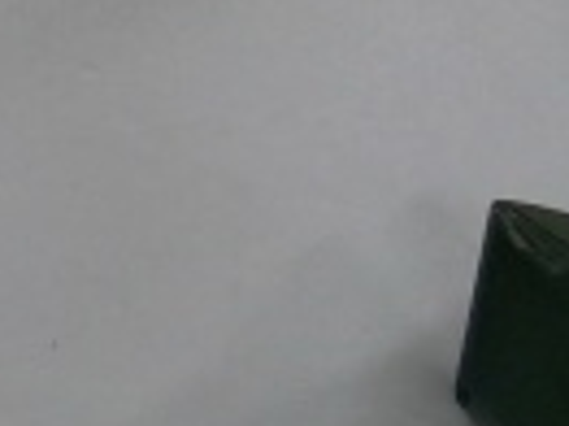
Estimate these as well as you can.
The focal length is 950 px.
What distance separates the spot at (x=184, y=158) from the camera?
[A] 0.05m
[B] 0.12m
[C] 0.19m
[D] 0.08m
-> B
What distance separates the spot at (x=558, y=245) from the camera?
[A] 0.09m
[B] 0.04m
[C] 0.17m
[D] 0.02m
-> A
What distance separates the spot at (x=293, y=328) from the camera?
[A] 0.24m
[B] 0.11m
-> B
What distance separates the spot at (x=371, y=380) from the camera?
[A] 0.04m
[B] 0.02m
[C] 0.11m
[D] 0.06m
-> C
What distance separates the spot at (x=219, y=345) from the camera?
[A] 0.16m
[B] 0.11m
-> B
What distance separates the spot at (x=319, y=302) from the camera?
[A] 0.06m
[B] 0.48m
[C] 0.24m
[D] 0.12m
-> D
